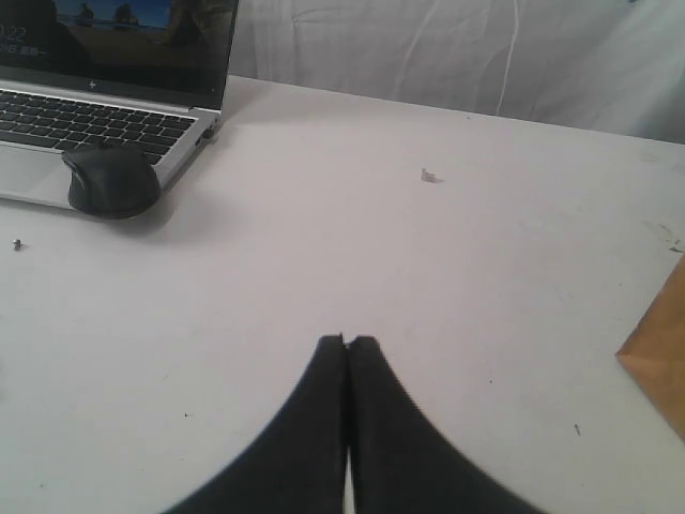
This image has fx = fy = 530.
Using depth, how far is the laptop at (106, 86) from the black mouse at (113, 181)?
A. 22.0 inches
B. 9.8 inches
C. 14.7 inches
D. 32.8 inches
B. 9.8 inches
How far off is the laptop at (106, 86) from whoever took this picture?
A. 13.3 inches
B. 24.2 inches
B. 24.2 inches
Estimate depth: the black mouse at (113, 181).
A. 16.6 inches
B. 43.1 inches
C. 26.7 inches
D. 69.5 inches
A. 16.6 inches
